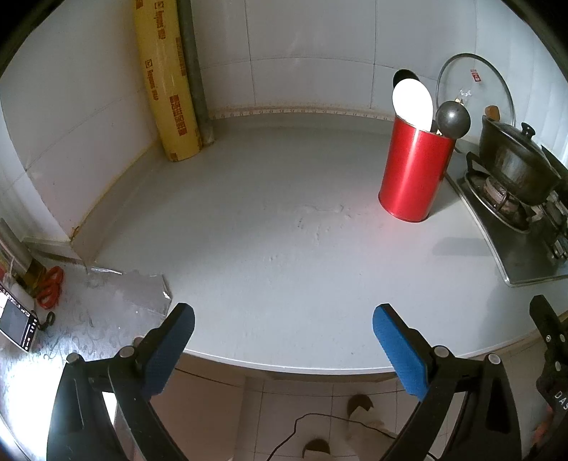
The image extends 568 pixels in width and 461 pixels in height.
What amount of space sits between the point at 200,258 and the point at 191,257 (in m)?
0.012

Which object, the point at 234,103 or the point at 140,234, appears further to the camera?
the point at 234,103

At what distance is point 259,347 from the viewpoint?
17.6 centimetres

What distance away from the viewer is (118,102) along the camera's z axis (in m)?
0.276

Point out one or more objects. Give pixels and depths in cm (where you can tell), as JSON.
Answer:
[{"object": "yellow wrap roll", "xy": [166, 83], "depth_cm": 30.4}, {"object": "dark ladle", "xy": [452, 118], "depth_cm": 14.8}, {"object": "white spoon", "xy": [413, 102], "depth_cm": 18.4}, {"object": "phone", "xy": [16, 325]}, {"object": "red cylindrical holder", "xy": [415, 174], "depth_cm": 22.9}, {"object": "grey counter", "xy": [268, 248], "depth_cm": 25.4}]

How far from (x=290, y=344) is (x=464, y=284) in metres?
0.224

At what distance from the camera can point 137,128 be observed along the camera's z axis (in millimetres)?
348

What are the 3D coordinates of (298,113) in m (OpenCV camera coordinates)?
(0.036, -0.288, 0.485)

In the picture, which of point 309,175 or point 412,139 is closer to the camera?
point 412,139

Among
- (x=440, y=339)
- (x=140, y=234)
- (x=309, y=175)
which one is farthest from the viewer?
(x=309, y=175)

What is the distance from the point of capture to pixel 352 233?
264 mm

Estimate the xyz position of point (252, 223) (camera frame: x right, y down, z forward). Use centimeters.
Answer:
(-4.0, -0.9, 28.3)

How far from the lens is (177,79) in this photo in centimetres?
31.5

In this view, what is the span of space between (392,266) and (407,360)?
0.180 metres

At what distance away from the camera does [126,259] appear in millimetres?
249

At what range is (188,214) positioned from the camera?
305 millimetres

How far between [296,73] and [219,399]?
1.046 m

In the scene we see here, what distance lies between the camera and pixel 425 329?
6.73 inches
